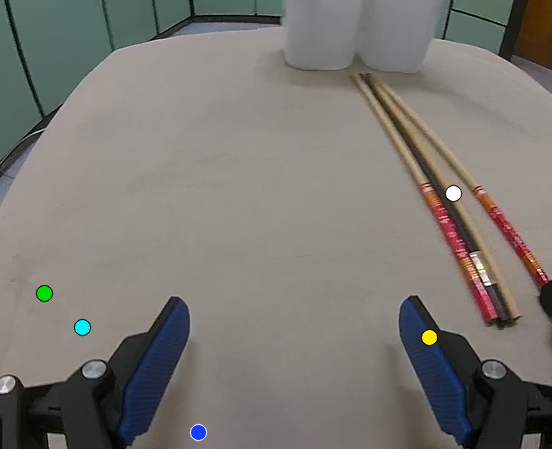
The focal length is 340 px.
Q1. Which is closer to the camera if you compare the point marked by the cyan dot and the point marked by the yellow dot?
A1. The point marked by the yellow dot

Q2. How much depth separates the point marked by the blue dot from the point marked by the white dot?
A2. About 6.8 centimetres

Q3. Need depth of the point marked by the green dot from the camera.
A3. About 14.2 centimetres

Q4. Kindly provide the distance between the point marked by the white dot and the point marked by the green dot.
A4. About 22.9 centimetres

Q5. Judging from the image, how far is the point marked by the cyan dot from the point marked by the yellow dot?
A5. About 14.1 centimetres

